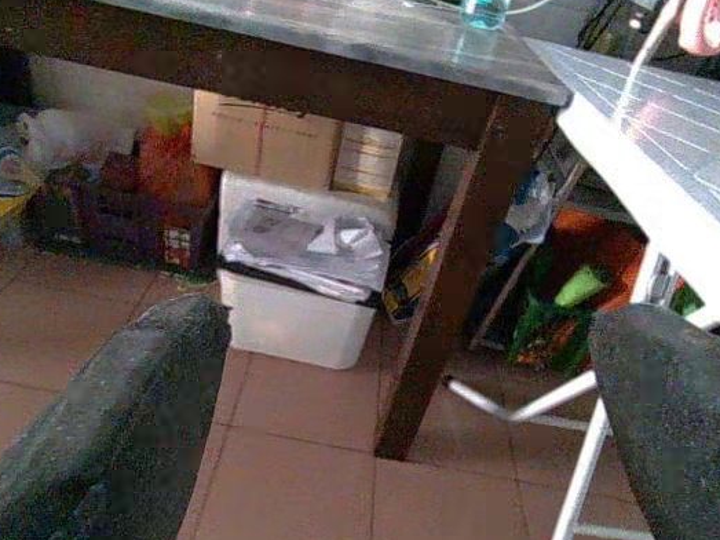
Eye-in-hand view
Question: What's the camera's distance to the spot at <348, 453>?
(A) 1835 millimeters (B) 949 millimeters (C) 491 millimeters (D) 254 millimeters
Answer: (B) 949 millimeters

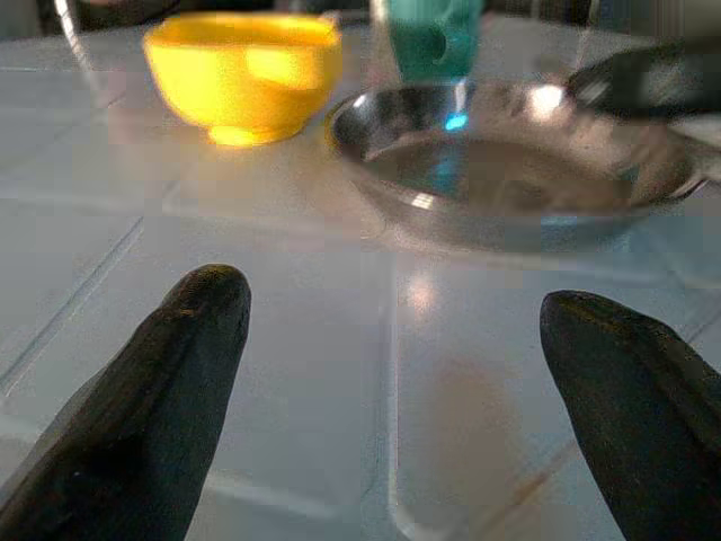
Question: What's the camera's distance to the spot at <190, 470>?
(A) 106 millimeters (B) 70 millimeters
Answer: (B) 70 millimeters

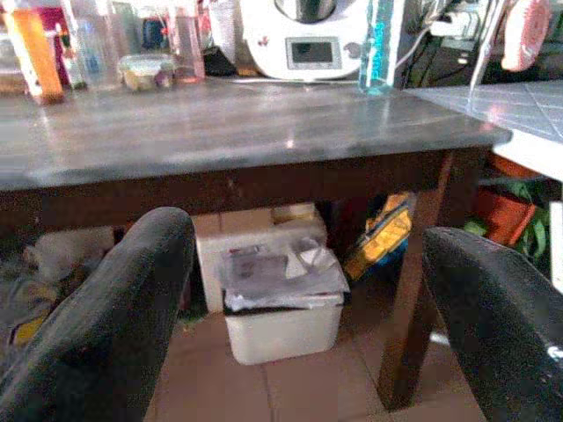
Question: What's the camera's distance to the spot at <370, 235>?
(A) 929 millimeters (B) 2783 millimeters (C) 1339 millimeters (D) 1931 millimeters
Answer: (A) 929 millimeters

